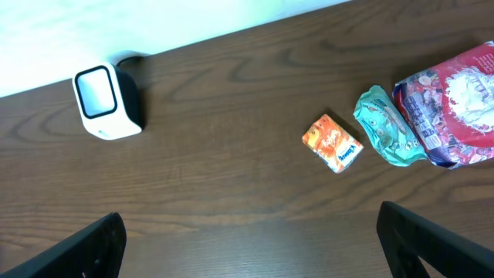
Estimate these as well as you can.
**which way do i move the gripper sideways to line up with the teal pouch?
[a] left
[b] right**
[b] right

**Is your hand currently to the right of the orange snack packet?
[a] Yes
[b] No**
[b] No

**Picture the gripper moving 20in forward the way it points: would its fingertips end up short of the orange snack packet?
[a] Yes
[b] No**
[b] No

